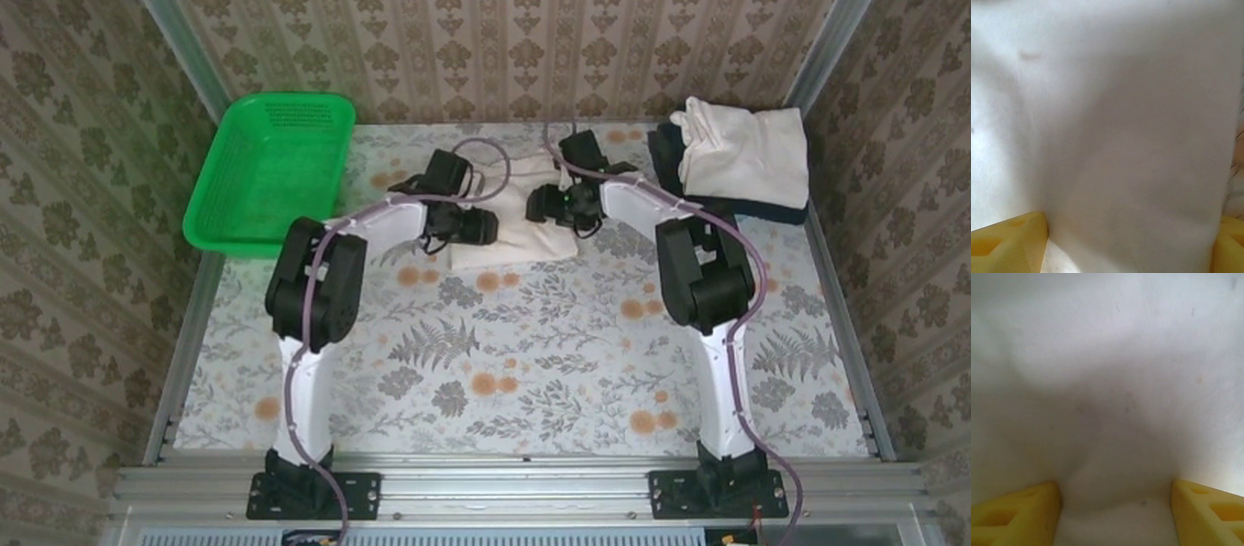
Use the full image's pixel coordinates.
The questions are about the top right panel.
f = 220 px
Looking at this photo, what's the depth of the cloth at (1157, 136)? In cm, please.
Approximately 10 cm
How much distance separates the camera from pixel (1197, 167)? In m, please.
Approximately 0.09 m
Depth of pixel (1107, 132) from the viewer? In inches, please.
Approximately 4 in
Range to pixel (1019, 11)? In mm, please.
Approximately 119 mm
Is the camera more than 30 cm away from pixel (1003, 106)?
No
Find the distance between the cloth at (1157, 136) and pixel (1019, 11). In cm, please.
Approximately 10 cm
